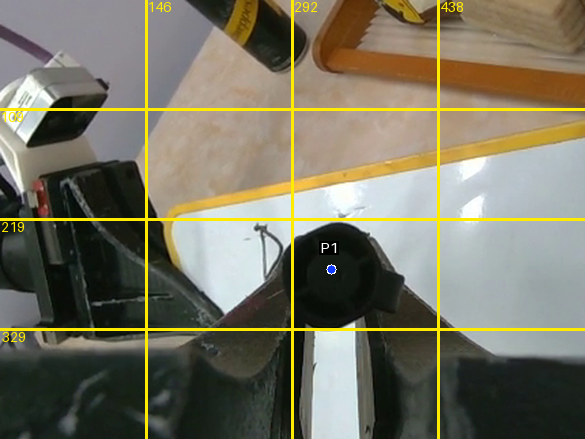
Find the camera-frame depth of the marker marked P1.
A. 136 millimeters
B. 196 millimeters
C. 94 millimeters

C

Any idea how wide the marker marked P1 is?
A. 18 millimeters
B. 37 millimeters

A

